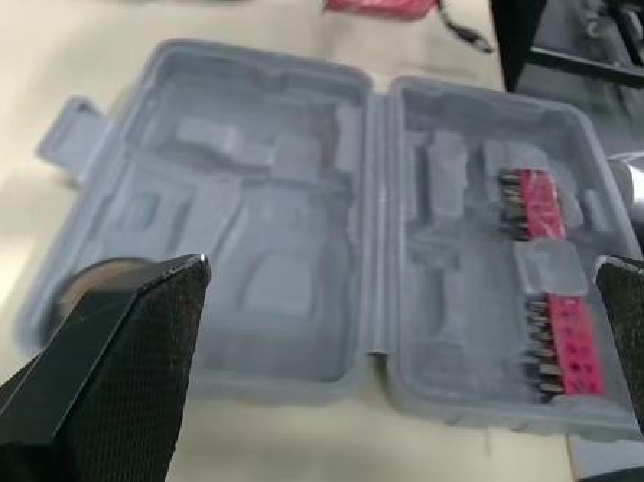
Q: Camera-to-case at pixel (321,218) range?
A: approx. 262 mm
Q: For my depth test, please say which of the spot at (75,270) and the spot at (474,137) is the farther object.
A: the spot at (474,137)
